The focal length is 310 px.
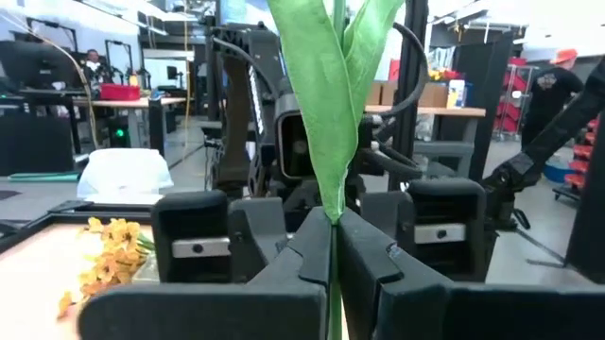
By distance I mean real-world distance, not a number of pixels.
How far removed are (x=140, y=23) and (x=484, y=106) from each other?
5094mm

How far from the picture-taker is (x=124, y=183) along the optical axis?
7.162 ft

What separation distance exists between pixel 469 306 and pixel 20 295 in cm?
59.7

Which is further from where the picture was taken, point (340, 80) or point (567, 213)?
point (567, 213)

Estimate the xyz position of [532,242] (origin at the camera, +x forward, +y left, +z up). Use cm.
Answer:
(256.5, -192.3, -58.3)

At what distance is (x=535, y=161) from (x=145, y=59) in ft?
18.022

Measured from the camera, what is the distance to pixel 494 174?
69.2 centimetres

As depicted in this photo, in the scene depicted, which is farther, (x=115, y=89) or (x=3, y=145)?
(x=115, y=89)

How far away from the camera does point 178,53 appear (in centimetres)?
503.0

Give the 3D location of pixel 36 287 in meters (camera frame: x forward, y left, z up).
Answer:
(0.446, 0.395, -0.168)

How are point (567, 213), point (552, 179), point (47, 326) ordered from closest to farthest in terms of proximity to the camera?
point (47, 326) → point (567, 213) → point (552, 179)

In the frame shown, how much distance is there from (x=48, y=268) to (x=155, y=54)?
523.9cm

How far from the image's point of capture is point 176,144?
4.385m

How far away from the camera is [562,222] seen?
2981 millimetres

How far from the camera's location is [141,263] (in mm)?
394

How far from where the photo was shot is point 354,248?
7.8cm

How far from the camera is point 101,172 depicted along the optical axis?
85.64 inches

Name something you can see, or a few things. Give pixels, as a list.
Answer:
- orange cap (565, 56)
